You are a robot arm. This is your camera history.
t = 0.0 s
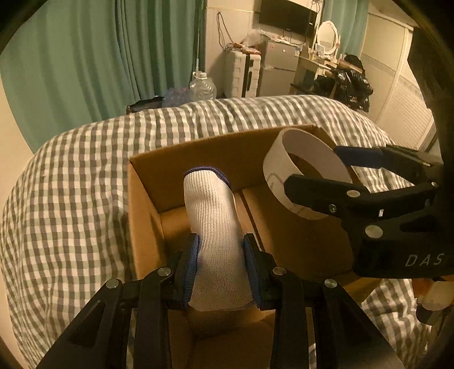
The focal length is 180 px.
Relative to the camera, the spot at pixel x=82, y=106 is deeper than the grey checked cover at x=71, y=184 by 586 mm.
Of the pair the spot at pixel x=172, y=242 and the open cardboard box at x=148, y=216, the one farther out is the spot at pixel x=172, y=242.
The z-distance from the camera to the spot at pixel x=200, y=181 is 133 mm.
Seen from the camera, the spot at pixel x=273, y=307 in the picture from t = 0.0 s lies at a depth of 60 mm.
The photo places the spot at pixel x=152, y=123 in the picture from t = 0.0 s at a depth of 262 mm.
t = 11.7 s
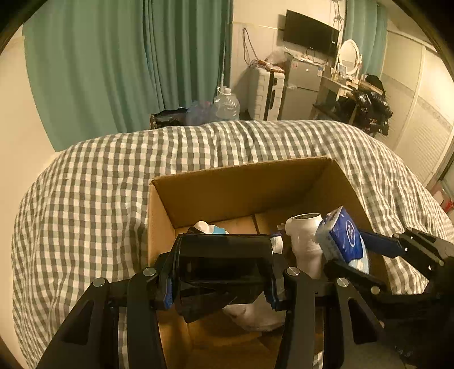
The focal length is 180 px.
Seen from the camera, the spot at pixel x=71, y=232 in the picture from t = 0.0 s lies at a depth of 167 mm.
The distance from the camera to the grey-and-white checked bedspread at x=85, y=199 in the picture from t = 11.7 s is 206 mm.
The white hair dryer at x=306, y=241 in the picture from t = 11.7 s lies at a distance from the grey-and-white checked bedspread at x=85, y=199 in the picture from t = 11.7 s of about 304 mm.
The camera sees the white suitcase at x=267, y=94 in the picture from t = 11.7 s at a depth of 1519 mm.
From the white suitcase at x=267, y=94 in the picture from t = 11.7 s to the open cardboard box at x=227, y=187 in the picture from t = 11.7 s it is 1717 mm.
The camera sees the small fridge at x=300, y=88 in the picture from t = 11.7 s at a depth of 1458 mm.
